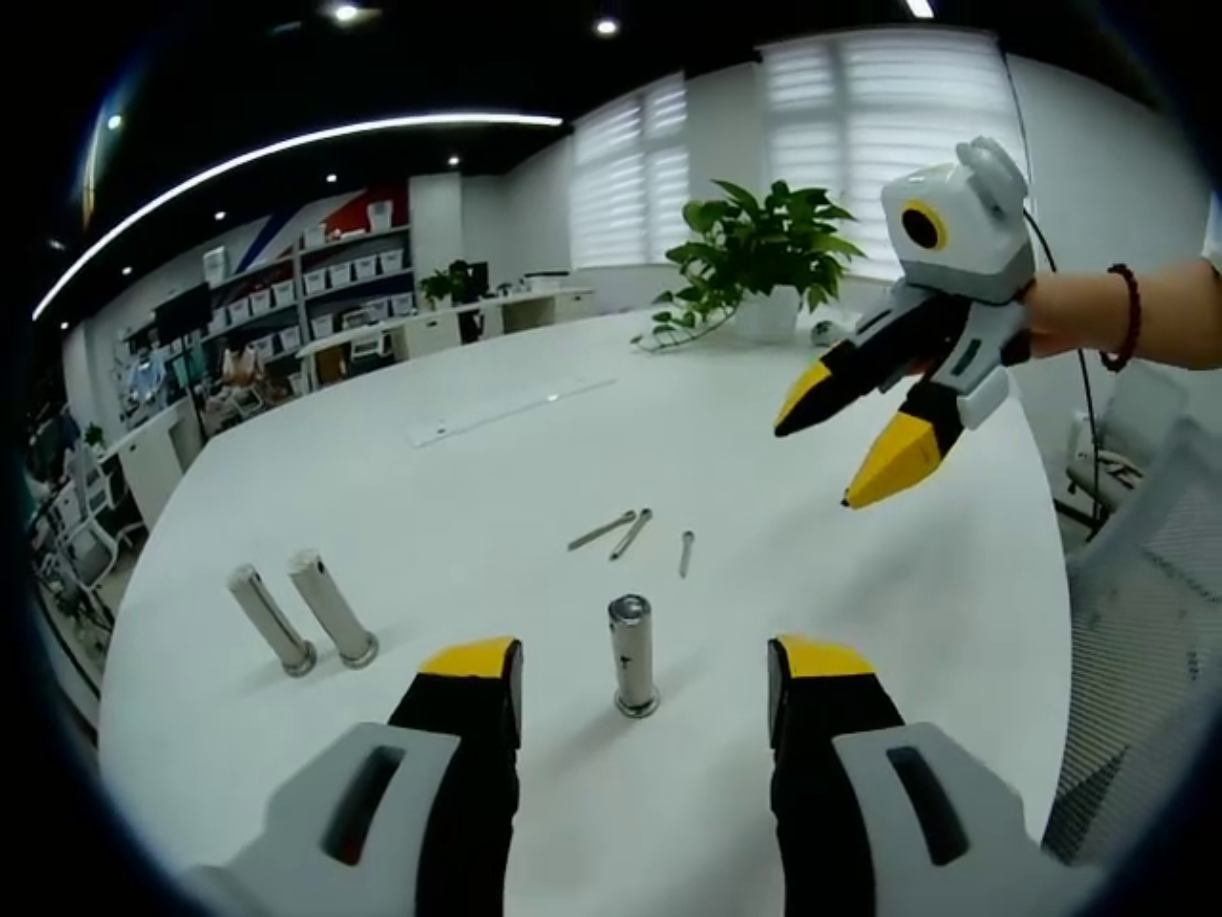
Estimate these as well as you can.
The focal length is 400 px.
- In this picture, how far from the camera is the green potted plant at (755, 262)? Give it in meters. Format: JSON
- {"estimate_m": 0.686}
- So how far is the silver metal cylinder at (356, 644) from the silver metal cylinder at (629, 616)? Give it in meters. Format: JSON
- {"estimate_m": 0.153}
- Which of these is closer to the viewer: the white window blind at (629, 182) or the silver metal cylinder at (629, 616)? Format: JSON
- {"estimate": "silver metal cylinder"}
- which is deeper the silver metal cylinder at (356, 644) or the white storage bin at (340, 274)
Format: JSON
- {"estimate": "white storage bin"}
